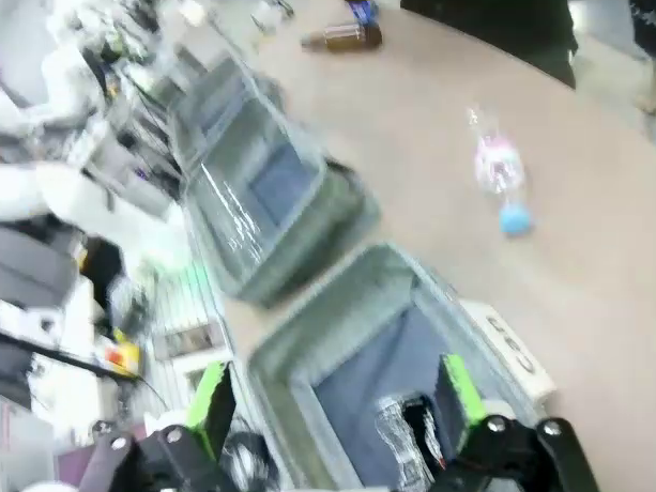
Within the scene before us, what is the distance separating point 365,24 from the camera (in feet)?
2.066

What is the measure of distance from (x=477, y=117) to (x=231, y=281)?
40.5cm

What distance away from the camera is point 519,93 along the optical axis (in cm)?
45.2

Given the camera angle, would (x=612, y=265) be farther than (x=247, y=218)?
No

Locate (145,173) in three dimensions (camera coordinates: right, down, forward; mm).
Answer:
(-1269, -508, 2449)

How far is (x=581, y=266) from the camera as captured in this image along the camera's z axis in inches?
13.01

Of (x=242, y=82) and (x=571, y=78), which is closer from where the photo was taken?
(x=571, y=78)

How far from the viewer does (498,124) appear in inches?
17.85

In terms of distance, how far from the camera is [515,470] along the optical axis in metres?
0.087

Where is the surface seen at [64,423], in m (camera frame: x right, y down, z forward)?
(-0.776, 0.514, 0.861)

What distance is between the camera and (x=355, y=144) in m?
0.583

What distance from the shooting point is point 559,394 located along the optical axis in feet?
0.967

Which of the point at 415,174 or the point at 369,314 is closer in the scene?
the point at 369,314

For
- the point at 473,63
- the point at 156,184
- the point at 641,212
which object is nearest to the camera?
the point at 641,212

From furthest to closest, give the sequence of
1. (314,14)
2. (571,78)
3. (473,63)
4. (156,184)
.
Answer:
1. (156,184)
2. (314,14)
3. (473,63)
4. (571,78)

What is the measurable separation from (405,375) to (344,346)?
0.286ft

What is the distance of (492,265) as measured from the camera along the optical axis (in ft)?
1.276

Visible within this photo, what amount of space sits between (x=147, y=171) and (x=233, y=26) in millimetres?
1962

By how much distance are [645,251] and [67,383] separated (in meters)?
1.333

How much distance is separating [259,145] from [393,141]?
0.254 m

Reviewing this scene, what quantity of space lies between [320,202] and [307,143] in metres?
0.085

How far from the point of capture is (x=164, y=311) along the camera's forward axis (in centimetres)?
93.5

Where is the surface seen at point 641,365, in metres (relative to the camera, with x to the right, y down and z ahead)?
(0.288, 0.107, 0.257)
